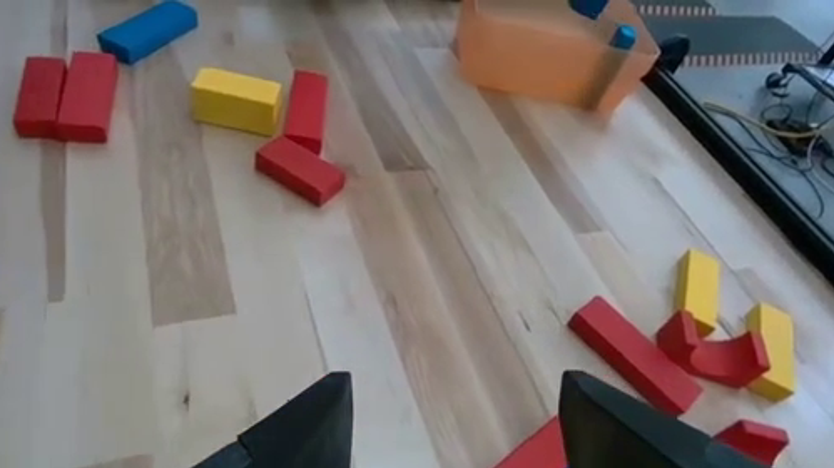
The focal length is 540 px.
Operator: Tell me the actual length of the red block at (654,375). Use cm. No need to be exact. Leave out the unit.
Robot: 9
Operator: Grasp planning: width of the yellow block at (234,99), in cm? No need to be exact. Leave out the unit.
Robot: 4
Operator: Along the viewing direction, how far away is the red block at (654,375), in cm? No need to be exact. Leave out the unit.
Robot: 34
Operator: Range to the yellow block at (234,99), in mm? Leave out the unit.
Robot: 398
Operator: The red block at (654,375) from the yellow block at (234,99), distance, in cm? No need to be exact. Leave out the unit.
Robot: 35
